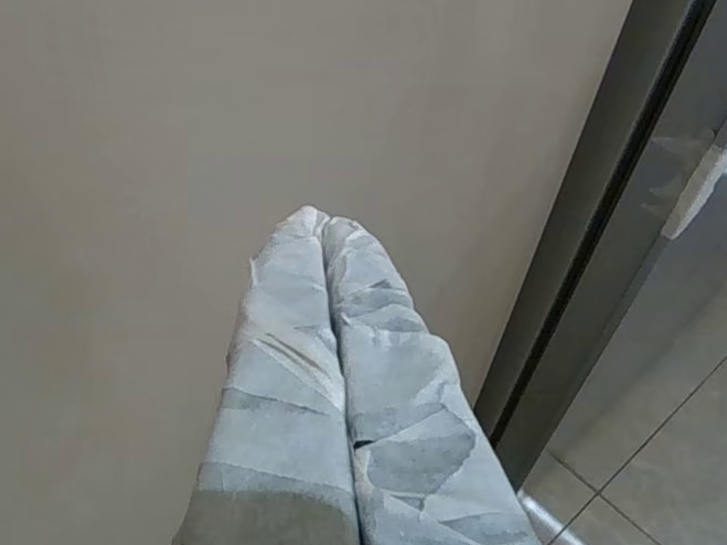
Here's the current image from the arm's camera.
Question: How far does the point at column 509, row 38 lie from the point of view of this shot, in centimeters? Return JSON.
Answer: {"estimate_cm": 40.6}

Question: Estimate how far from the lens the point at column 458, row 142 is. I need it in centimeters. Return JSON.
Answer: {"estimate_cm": 43.5}

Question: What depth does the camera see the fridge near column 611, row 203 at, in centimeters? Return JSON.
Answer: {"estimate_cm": 65.9}

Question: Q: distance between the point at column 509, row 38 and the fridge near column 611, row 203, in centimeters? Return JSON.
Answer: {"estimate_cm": 29.4}

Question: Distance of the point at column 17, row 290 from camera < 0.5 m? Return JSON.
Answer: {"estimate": true}

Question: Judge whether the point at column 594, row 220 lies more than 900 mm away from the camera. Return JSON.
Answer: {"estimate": false}

